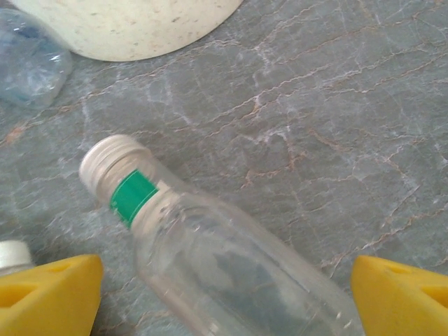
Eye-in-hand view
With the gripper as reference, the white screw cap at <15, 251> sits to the left.
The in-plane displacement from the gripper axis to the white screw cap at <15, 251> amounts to 12.3cm left and 4.1cm down.
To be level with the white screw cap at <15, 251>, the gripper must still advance 5.1cm.
